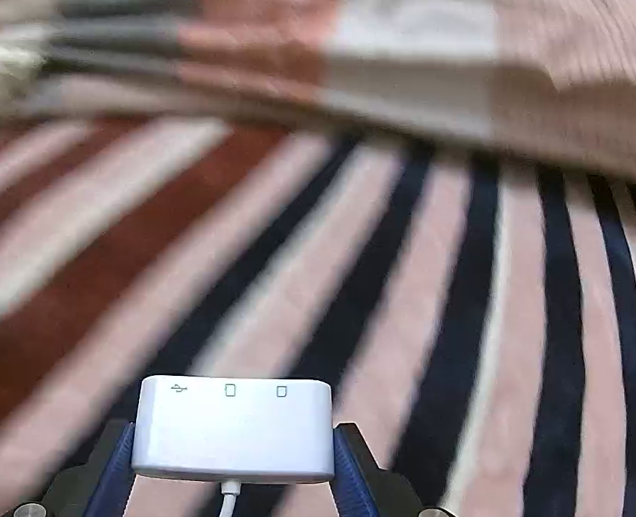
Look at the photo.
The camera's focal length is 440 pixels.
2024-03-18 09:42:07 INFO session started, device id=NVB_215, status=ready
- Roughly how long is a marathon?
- About 42 kilometres
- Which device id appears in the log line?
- The device id is NVB_215.
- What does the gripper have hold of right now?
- A small white card reader or adapter
- Which of these two is further from the camera: pixel (x=361, y=92), the blanket @ (x=442, y=288)? Reply in plain English.
- I'd go with pixel (x=361, y=92).
- Taking depth into account, what's the distance between pixel (x=376, y=246) and the blanket @ (x=442, y=288)? Reply in plain English.
- Looks like 0.054 m.
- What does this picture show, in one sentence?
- It shows a gripper holding a small white adapter with a cable above a striped fabric, with another multicoloured cloth behind.
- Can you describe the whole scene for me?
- A gripper with blue pads holds a small white device with a cable and three little icons on it. Beneath it is a soft fabric with pink, navy, cream and rust-brown stripes. Another fabric in pale pink, white, orange and grey lies across the top of the view.
- Does pixel (x=475, y=159) or pixel (x=376, y=246) sit farther from the camera? Reply in plain English.
- Pixel (x=475, y=159) is deeper.
